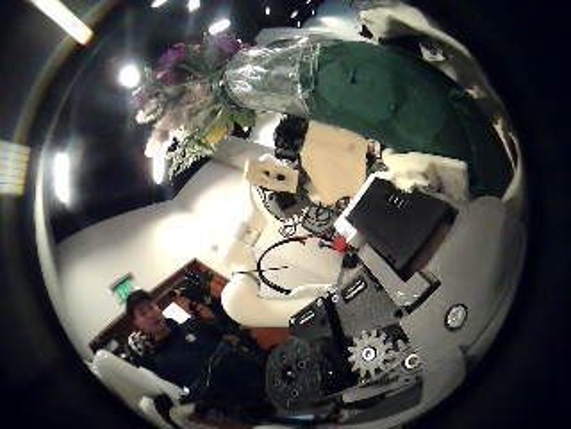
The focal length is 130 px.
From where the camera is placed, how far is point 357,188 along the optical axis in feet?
0.542

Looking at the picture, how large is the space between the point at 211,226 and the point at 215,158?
5.311ft

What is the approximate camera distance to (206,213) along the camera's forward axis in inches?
79.65

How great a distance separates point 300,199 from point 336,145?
82mm

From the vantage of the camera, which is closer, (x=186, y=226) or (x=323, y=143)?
(x=323, y=143)

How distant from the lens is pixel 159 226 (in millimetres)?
1628

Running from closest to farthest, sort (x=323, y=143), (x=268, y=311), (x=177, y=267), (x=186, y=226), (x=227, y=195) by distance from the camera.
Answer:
(x=323, y=143) → (x=268, y=311) → (x=177, y=267) → (x=186, y=226) → (x=227, y=195)

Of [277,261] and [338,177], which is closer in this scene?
[338,177]

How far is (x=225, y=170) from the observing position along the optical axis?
2610 millimetres

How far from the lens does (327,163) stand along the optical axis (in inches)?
5.92

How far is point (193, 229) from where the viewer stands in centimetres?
179.1

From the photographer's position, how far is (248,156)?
2.413 meters

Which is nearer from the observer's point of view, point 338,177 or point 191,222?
point 338,177

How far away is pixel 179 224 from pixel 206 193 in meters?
0.723

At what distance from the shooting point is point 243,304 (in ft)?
1.023

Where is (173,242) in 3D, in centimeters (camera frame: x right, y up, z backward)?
(-152.1, -44.0, -155.7)

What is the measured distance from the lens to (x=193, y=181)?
2331mm

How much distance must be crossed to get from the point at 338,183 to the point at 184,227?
7.348 feet

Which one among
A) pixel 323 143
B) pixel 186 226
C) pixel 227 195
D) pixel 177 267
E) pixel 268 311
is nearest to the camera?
pixel 323 143

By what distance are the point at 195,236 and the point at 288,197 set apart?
2.040 m

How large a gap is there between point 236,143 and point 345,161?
2.759 metres

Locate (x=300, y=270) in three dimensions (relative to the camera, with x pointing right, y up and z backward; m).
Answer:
(0.290, -0.905, -1.931)

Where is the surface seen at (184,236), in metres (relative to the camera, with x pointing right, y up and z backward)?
(-1.405, -0.373, -1.673)
